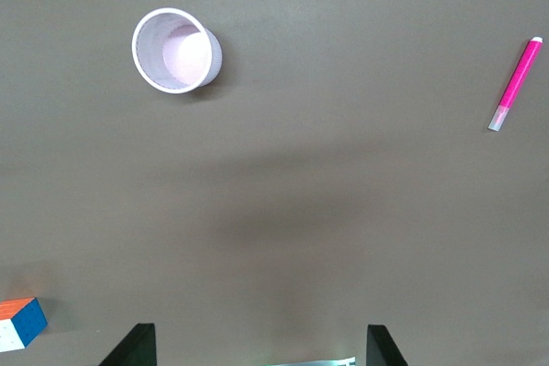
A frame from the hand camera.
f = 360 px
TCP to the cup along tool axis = 34.3cm
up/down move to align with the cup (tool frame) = Up by 23.1cm
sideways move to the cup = Left by 13.9cm
